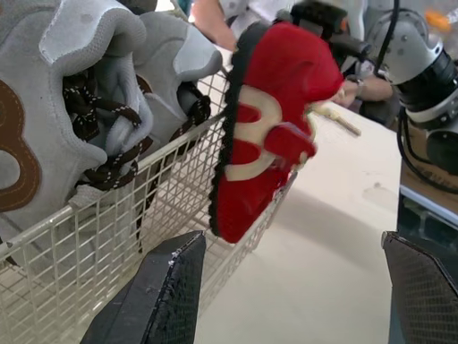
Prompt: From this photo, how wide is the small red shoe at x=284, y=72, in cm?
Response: About 5.6 centimeters

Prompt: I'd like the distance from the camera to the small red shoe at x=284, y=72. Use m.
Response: About 0.190 meters

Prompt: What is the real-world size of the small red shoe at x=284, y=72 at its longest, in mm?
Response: About 137 millimeters

